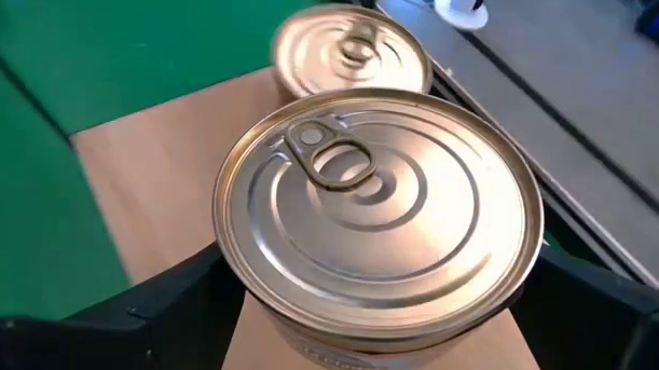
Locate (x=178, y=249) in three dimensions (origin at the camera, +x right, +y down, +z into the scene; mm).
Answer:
(-81, 35, 188)

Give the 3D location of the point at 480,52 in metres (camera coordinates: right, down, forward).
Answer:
(0.766, -0.673, 1.751)

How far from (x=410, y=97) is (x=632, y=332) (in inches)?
2.99

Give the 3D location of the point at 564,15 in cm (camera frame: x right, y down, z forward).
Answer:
(137.2, -98.8, 199.1)

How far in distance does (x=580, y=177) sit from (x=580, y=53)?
2.806 feet

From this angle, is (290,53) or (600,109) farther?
(600,109)

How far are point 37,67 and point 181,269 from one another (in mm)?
311

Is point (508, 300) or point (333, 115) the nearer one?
point (508, 300)

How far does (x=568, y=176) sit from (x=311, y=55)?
1563 millimetres

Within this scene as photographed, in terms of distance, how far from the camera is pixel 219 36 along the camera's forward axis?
329mm

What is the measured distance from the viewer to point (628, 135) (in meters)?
1.57

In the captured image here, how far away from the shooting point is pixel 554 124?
1.55 m

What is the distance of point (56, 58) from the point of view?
293mm

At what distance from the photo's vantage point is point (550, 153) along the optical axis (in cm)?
145.9

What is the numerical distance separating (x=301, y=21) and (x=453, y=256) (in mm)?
193

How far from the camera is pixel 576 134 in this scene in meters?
1.53

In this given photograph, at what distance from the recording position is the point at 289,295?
7.6cm

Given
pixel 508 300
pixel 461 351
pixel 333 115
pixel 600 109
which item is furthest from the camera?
pixel 600 109

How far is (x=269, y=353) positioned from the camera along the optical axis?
169 millimetres

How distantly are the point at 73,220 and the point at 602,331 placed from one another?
0.27m

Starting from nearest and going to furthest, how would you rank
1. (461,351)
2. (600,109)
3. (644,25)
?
(461,351) → (600,109) → (644,25)

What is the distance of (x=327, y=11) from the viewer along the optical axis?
0.753 feet

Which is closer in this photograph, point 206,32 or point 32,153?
point 32,153
